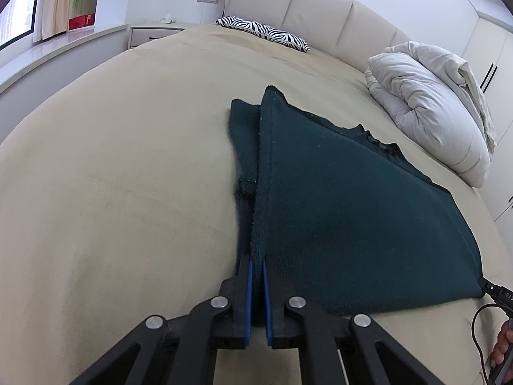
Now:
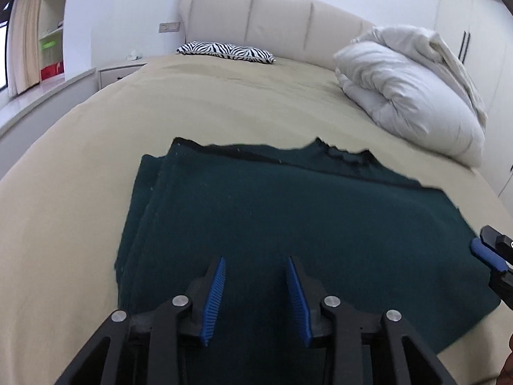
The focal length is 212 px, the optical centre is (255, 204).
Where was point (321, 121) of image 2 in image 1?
[357, 112]
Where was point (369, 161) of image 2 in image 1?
[397, 152]
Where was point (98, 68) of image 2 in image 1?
[131, 25]
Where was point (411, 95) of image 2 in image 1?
[434, 109]
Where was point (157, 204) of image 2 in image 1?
[263, 134]
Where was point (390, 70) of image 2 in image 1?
[419, 83]
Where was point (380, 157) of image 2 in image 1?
[403, 152]
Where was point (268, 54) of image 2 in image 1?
[304, 42]
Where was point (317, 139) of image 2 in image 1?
[360, 125]
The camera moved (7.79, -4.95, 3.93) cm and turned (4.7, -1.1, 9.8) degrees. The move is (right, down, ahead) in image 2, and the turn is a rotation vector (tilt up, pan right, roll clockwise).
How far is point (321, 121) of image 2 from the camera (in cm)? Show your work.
In image 1: (357, 112)
Lens distortion: too large to triangulate
Depth by eye: about 41.4 cm
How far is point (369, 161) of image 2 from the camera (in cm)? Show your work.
In image 1: (397, 152)
Lens distortion: too large to triangulate
Depth by eye: about 31.0 cm
